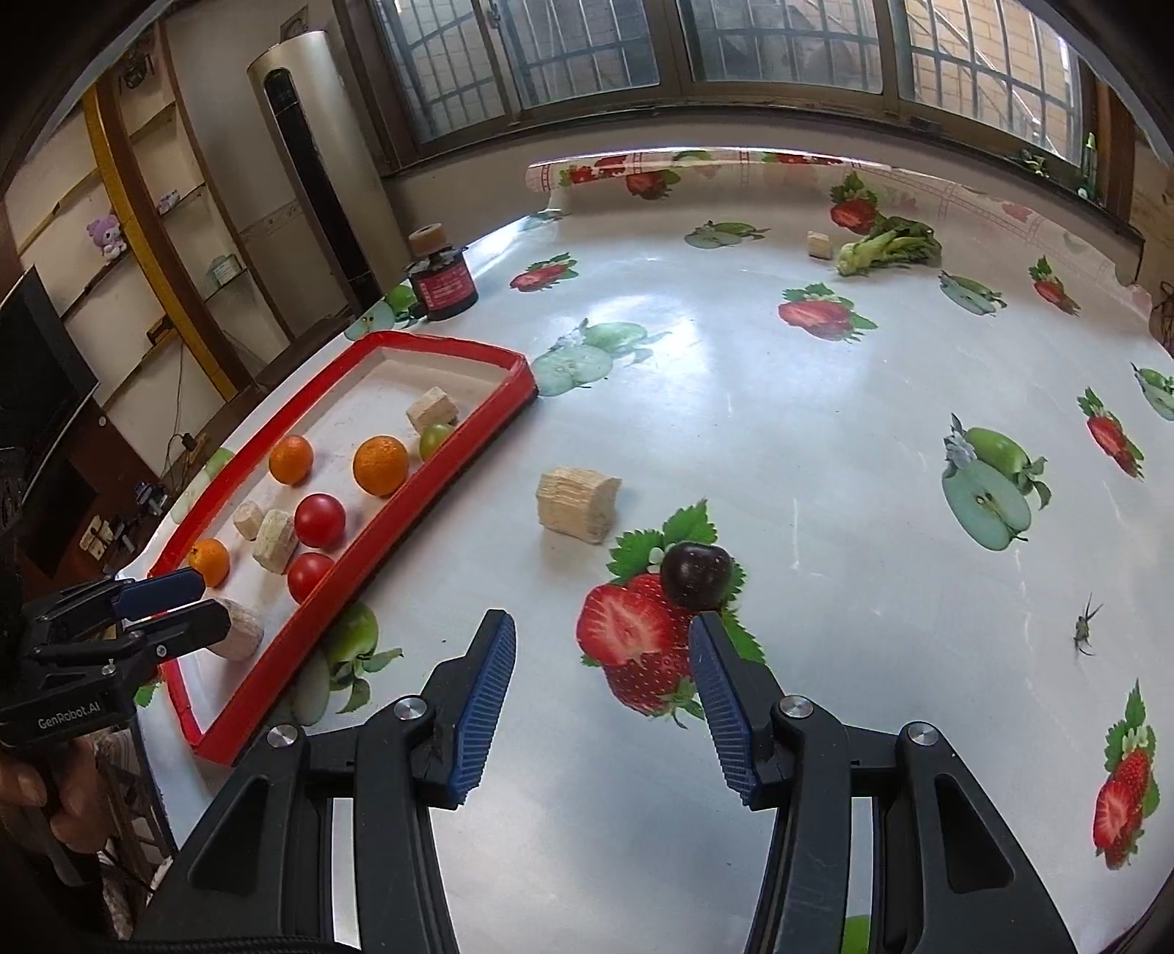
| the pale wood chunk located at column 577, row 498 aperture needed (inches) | 1.4 |
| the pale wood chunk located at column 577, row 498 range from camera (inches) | 7.4 |
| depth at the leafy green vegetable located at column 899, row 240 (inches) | 11.9 |
